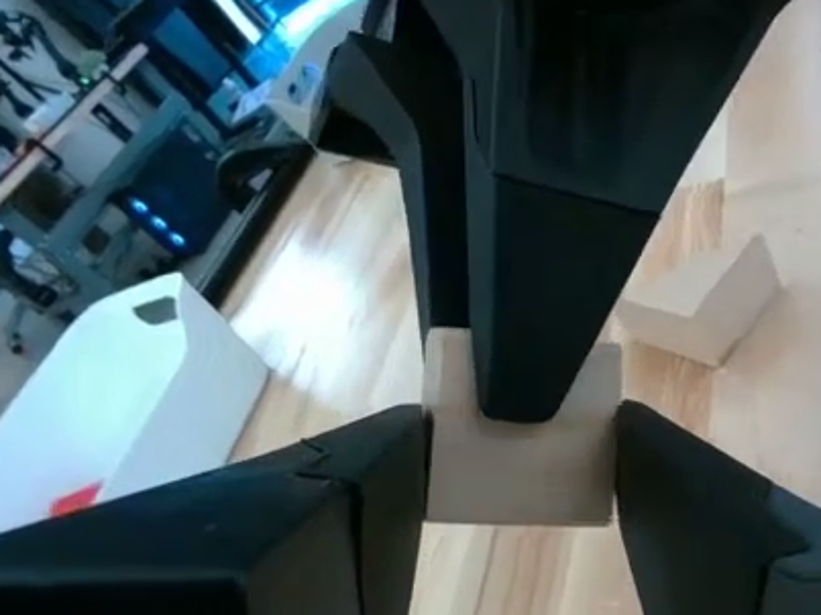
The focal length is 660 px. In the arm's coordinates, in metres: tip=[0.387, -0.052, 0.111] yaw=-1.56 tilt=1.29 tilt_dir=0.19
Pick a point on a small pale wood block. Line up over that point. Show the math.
Small pale wood block: at (518, 467)
Going straight down, the gripper lands at: (513, 438)
Error right in the image ≈ 0.001 m
Error up in the image ≈ -0.007 m
Image right, in the arm's axes = (cos(yaw), sin(yaw)) = (cos(-1.56), sin(-1.56)) = (0.011, -1.000)
Image up, in the arm's axes = (-sin(yaw), cos(yaw)) = (1.000, 0.011)
Move = error right * image right + error up * image up = 0.001 * (0.011, -1.000) + (-0.007) * (1.000, 0.011) = (-0.007, -0.001) m
Target = tip + move = (0.387, -0.052) + (-0.007, -0.001) = (0.380, -0.053) m
Length of the move = sqrt((-0.007)^2 + (-0.001)^2) = 0.007 m
Lined up before the move (within 0.02 m)? 0.007 < 0.02, so yes
